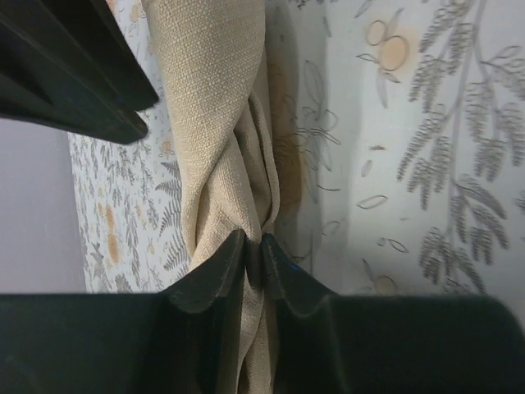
**Question:** how far ahead along the gripper direction is the cloth at (208, 43)
In cm, please. A rough figure will do.
**Answer:** 4 cm

**Question:** Operator question: is the cloth at (208, 43) on the right of the gripper? Return a boolean.
**Answer:** false

